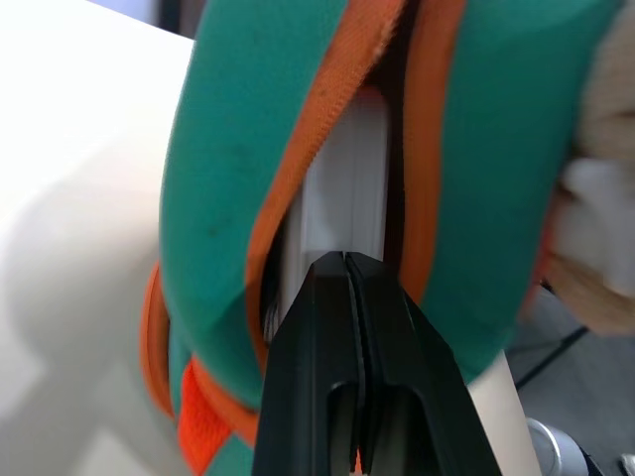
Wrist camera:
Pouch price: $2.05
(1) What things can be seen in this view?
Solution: Green pouch with orange trim, pale object inside it, black gripper, white surface, can, black cable
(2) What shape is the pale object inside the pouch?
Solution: The part that shows is long and narrow, with a rounded top end.
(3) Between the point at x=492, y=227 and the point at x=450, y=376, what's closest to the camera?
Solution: The point at x=450, y=376, I think.
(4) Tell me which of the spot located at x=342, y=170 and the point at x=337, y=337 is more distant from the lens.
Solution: I think the spot located at x=342, y=170.
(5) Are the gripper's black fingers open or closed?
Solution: The gripper looks closed, with its black fingers together.
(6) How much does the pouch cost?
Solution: The pouch costs $2.05.
